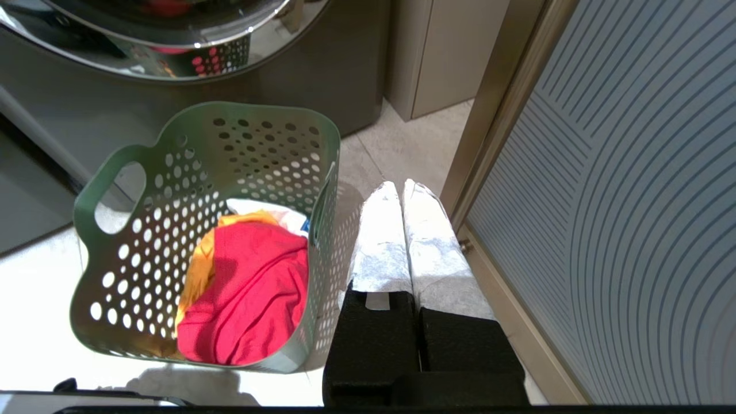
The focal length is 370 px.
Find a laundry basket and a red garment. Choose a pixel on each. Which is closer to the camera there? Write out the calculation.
Laundry basket: pixel (236, 150), depth ≈ 68.1 cm
Red garment: pixel (241, 319), depth ≈ 60.6 cm
Depths: 60.6 < 68.1
Answer: red garment
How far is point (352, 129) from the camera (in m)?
0.961
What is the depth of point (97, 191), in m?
0.451
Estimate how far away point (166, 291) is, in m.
0.597
